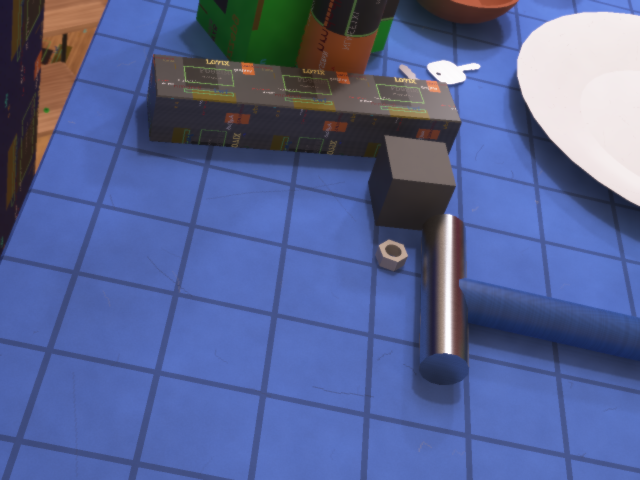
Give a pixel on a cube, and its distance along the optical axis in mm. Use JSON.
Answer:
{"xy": [410, 182], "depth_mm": 629}

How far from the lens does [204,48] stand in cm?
74.2

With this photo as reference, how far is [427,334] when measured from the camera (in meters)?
0.570

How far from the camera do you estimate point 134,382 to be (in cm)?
52.8

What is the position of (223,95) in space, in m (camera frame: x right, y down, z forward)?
(-0.060, -0.089, 0.649)

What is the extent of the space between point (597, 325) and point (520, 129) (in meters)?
0.206

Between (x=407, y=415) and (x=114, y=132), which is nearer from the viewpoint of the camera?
(x=407, y=415)

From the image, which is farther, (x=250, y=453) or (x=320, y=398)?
(x=320, y=398)

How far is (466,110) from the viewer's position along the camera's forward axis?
76.3 centimetres

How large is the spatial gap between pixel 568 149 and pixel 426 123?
0.361ft

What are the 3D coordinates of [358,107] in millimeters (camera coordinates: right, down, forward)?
(25, -85, 672)

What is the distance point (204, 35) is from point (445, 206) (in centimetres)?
23.0

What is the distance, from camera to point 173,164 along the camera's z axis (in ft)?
2.130

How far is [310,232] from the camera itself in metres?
0.635

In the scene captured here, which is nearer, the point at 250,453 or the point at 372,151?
the point at 250,453

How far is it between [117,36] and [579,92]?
349mm

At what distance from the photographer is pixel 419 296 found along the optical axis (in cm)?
61.8

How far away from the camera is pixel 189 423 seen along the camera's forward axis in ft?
1.702

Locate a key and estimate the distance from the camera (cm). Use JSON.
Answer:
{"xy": [449, 72], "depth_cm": 78.7}
